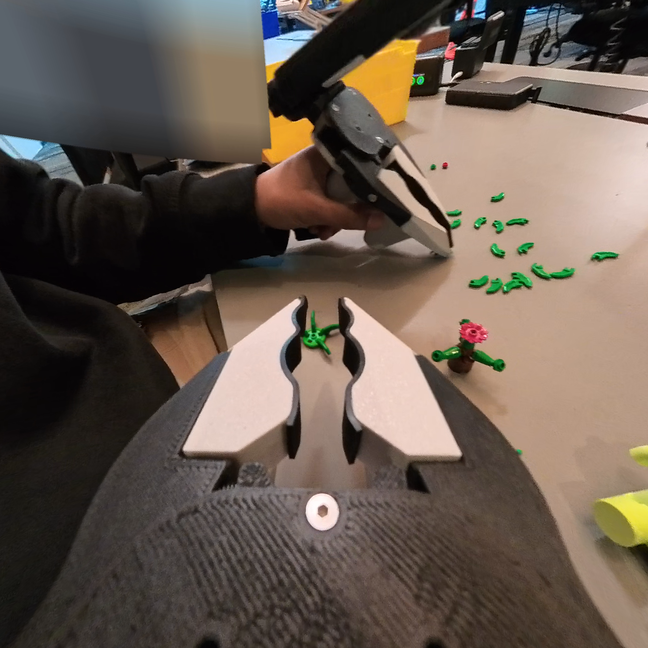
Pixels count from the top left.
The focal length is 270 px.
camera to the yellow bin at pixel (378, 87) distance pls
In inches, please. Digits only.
17.5
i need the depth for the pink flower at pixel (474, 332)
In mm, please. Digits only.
161
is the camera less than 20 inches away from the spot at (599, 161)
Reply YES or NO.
YES.
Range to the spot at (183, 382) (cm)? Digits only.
26.3
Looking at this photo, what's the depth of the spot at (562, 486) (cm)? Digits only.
13.7
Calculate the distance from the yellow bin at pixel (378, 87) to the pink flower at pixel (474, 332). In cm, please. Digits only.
48.2
